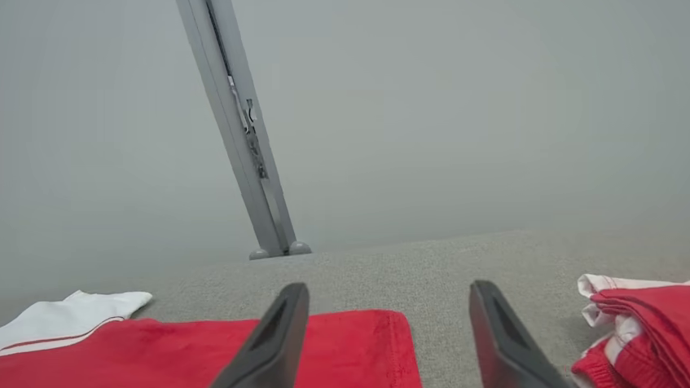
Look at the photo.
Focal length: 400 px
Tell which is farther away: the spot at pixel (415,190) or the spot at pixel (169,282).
Of the spot at pixel (415,190) and the spot at pixel (169,282), the camera is farther from the spot at pixel (415,190).
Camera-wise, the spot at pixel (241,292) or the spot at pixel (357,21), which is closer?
When the spot at pixel (241,292) and the spot at pixel (357,21) are compared by distance to the camera, the closer is the spot at pixel (241,292).
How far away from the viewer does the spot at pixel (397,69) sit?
The camera is separated from the spot at pixel (397,69) by 646 millimeters.
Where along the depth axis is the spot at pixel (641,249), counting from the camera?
The photo places the spot at pixel (641,249) at a depth of 360 millimeters.
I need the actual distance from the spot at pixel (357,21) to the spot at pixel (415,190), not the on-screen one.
The segment joining the spot at pixel (357,21) and the spot at pixel (415,190) has a length of 276 millimeters.
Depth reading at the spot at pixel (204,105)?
In this image, the depth of the spot at pixel (204,105) is roughly 695 millimeters.
